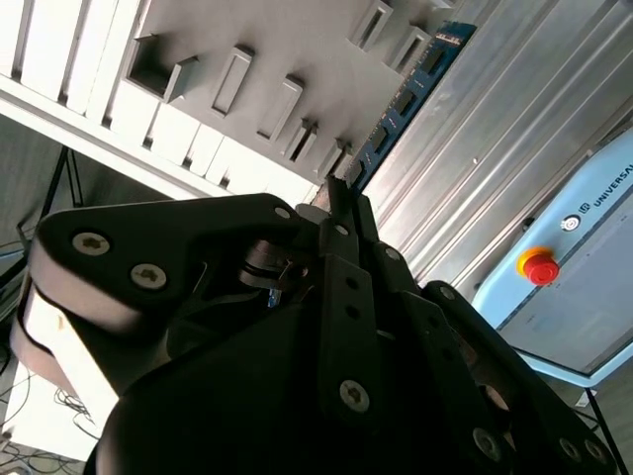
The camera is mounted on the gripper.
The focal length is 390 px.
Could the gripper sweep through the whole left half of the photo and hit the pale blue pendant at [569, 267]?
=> no
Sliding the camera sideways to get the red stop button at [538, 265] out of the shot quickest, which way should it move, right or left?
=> left
